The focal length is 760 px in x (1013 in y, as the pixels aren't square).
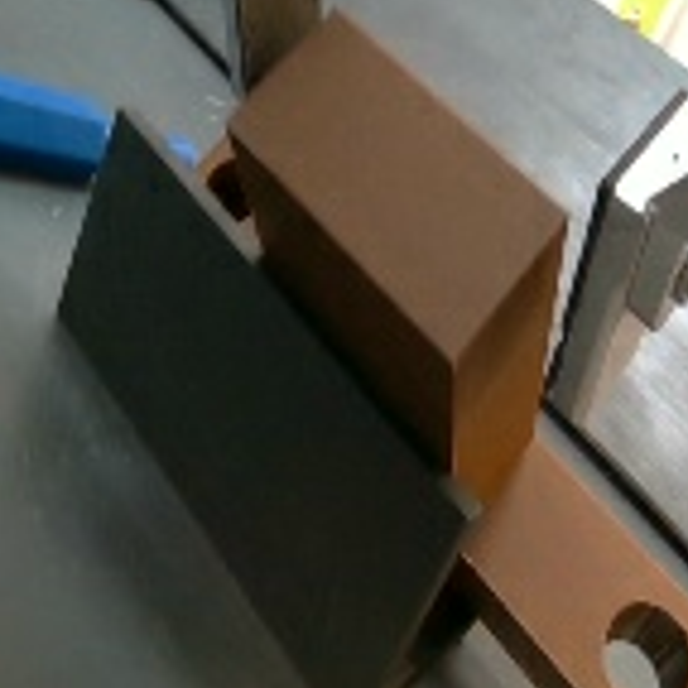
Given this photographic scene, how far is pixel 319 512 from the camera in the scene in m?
0.162

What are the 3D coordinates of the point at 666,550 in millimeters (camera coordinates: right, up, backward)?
(146, -70, -334)

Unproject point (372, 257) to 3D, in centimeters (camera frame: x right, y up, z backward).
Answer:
(0.5, 1.1, -13.1)

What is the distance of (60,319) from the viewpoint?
0.691ft

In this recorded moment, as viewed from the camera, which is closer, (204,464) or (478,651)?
(204,464)

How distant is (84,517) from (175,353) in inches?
1.44

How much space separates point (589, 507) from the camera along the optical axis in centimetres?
18.1

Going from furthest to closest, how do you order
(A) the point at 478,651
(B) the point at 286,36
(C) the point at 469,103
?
(C) the point at 469,103 → (A) the point at 478,651 → (B) the point at 286,36

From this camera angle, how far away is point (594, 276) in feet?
0.362

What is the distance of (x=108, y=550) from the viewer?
0.532 feet

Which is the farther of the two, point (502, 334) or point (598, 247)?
point (502, 334)

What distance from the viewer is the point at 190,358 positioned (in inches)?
7.19

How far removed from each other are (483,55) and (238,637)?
0.371 meters

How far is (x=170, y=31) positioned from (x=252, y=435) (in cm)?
37.3

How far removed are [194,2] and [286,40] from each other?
388 mm

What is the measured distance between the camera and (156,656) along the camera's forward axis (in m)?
0.150

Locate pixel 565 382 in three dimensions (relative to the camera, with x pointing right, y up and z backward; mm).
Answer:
(37, -5, -123)

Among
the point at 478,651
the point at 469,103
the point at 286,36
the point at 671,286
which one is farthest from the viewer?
the point at 469,103

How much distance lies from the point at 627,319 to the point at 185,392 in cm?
10.9

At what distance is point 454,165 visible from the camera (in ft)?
0.446

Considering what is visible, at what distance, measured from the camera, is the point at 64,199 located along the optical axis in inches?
10.21

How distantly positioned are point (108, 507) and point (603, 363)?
11.2 centimetres

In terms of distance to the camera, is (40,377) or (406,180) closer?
(406,180)
